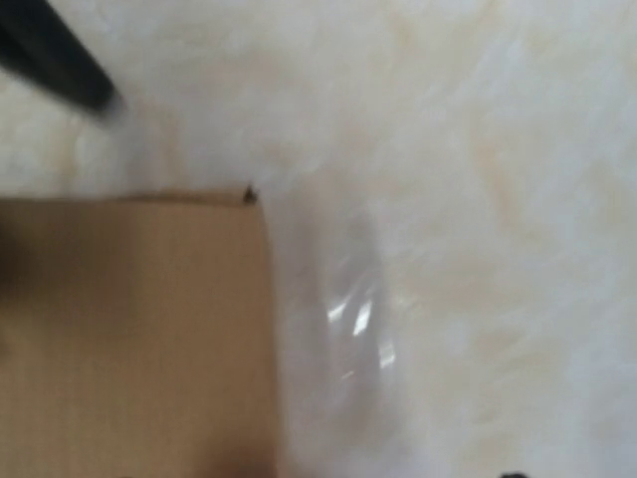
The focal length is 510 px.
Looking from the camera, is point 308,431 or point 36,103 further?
point 36,103

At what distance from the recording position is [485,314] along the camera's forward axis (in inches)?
7.62

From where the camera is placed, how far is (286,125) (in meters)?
0.225

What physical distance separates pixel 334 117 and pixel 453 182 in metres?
0.061

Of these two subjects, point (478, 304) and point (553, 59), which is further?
point (553, 59)

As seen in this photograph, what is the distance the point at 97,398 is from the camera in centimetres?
11.3

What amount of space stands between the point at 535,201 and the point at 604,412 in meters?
0.092

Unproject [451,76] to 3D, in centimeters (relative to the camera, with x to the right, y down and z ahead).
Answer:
(6.6, -7.8, 23.2)

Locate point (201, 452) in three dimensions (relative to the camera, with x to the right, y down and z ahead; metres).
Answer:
(-0.027, 0.051, 0.115)

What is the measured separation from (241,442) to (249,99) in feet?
0.530

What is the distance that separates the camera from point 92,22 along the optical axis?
252 millimetres

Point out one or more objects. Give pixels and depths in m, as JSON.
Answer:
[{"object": "box", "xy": [130, 329], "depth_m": 0.121}]

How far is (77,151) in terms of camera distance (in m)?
0.225

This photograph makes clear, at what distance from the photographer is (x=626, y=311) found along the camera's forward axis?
0.191 meters

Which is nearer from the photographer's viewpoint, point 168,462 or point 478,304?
point 168,462

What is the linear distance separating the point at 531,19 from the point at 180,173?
0.647ft

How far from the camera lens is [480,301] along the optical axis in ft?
0.641

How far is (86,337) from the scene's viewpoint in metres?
0.118
